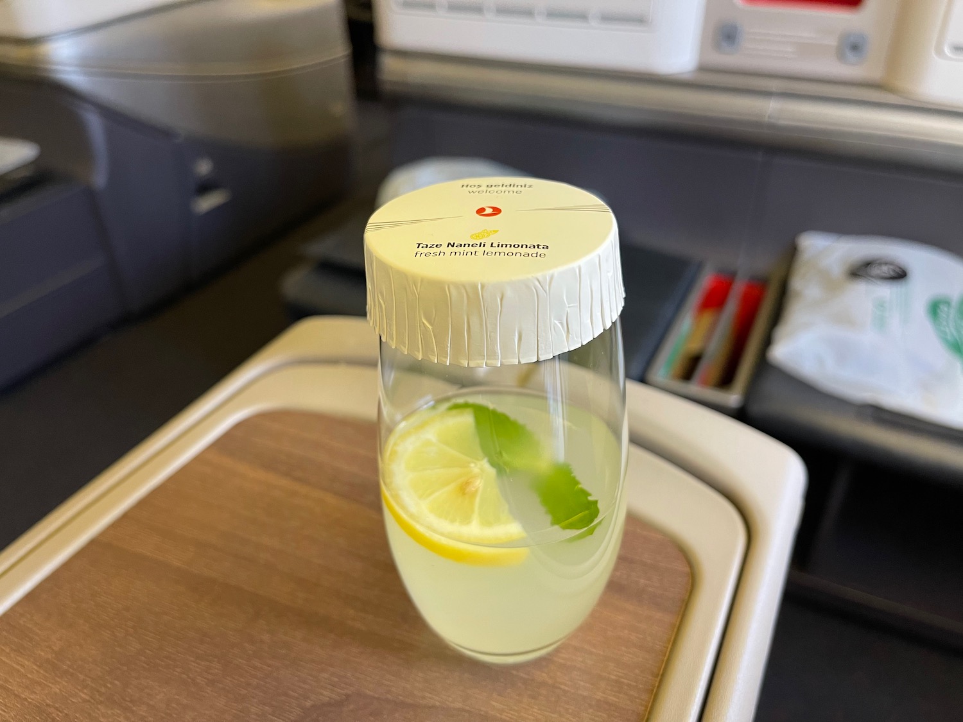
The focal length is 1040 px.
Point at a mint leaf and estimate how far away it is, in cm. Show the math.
Location: (533, 467)
Opposite edges: (460, 402), (591, 523)
Apparent span = sqrt((591 - 460)^2 + (523 - 402)^2) = 178 px
True span ≈ 4.6 cm
Depth = focal length * true span / apparent span = 1040 * 4.6 / 178 = 26.9 cm
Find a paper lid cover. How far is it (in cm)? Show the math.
Location: (493, 271)
Opposite edges: (368, 277), (620, 266)
Apparent span = sqrt((620 - 368)^2 + (277 - 266)^2) = 252 px
True span ≈ 5.8 cm
Depth = focal length * true span / apparent span = 1040 * 5.8 / 252 = 23.9 cm
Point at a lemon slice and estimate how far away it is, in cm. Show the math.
Location: (449, 490)
Opposite edges: (404, 423), (499, 565)
Apparent span = sqrt((499 - 404)^2 + (565 - 423)^2) = 171 px
True span ≈ 4.5 cm
Depth = focal length * true span / apparent span = 1040 * 4.5 / 171 = 27.4 cm
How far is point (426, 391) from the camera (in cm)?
30.7
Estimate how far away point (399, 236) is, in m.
0.247
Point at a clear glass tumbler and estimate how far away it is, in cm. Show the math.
Location: (504, 479)
Opposite edges: (488, 179), (511, 660)
Apparent span = sqrt((511 - 488)^2 + (660 - 179)^2) = 482 px
True span ≈ 12.7 cm
Depth = focal length * true span / apparent span = 1040 * 12.7 / 482 = 27.4 cm
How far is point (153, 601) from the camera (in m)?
0.310
